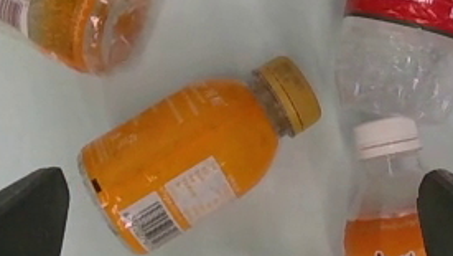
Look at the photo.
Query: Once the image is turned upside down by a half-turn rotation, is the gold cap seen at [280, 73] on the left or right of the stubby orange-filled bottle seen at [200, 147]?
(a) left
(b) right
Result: a
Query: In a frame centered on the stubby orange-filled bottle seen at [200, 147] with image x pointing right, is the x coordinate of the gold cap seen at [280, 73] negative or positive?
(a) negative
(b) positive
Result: b
